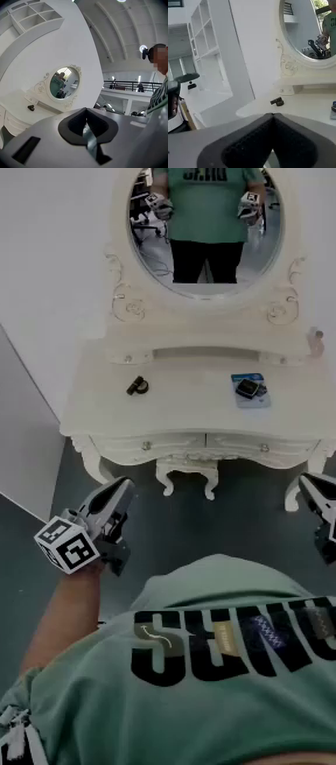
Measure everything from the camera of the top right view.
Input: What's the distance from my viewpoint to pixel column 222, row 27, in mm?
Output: About 1211 millimetres from the camera.
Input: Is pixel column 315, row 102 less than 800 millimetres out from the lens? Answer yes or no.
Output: yes
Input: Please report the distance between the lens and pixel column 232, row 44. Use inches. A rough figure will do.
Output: Estimated at 50 inches.
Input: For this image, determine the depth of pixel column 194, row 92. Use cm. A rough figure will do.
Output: 219 centimetres.
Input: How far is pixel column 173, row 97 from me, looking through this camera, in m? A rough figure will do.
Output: The camera is 0.34 metres from pixel column 173, row 97.
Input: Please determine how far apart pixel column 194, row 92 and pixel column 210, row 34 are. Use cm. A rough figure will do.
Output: My estimate is 123 centimetres.
